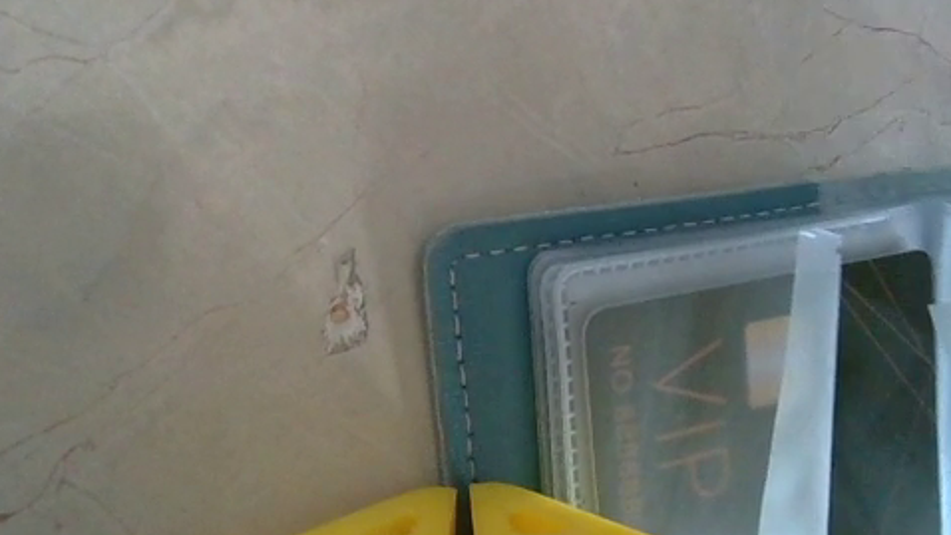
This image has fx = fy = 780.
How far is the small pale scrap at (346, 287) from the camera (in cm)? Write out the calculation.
Real span ≈ 1.1 cm
Edge pixels: (346, 251), (346, 351)
Span in pixels = 351 − 251 = 100 px
Distance = focal length × real span / span in pixels = 780 × 1.1 / 100 = 8.6 cm
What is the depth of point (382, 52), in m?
0.090
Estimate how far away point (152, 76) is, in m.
0.078
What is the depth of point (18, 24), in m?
0.072
